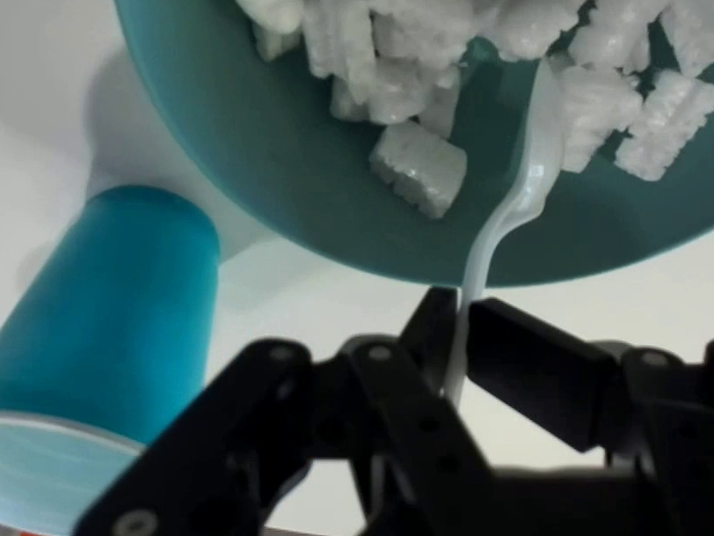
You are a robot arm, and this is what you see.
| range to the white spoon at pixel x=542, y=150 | 18 centimeters |
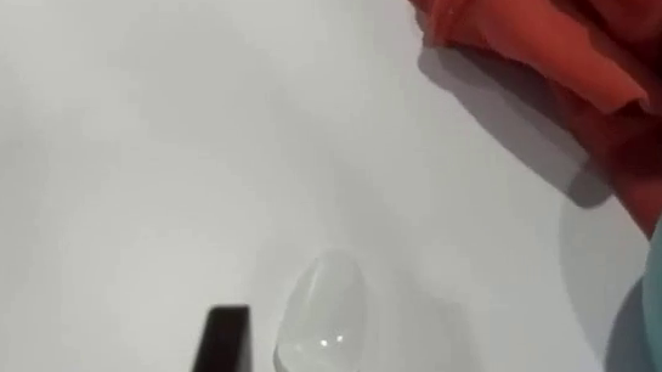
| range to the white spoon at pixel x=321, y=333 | 31 centimeters |
